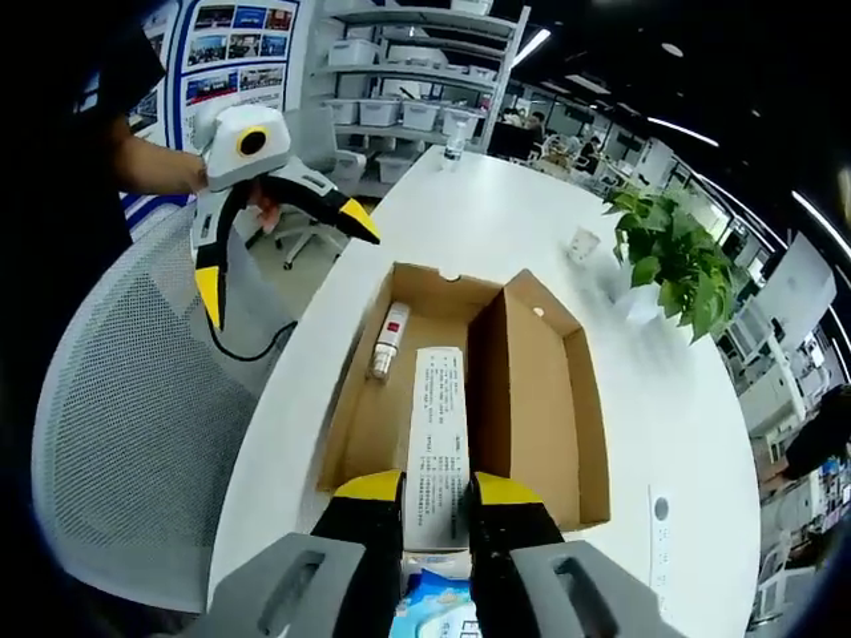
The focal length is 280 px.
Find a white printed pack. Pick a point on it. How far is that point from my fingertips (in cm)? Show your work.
Where the fingertips would meet: at (461, 456), depth ≈ 12.8 cm
White printed pack: at (438, 445), depth ≈ 12.2 cm
Ahead = object depth - fingertip depth = 12.2 - 12.8 = -0.6 cm
Right of the fingertips ≈ -1.1 cm
Down from the fingertips ≈ -0.8 cm
Straight-line distance = √(ahead² + right² + down²) = √((-0.6)² + (-1.1)² + (-0.8)²) = 1.5 cm
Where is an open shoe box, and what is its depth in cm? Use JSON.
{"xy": [532, 399], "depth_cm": 28.6}
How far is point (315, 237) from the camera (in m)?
1.715
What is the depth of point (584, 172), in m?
4.084
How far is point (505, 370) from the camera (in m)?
0.288
